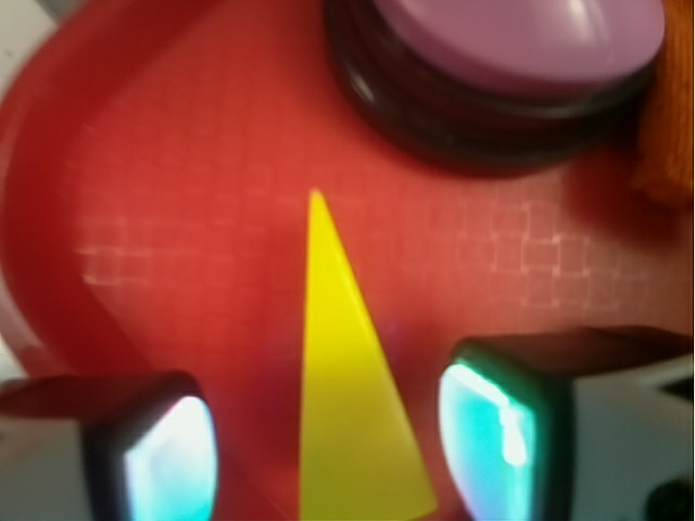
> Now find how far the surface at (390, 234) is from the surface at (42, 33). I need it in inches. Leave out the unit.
5.0
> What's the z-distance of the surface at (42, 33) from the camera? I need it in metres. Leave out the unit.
0.102
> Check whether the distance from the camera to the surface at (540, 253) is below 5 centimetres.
no
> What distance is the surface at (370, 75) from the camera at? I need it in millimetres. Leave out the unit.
79
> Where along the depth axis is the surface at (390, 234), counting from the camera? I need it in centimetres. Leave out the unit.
9.1
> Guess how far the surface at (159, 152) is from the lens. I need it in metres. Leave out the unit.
0.094
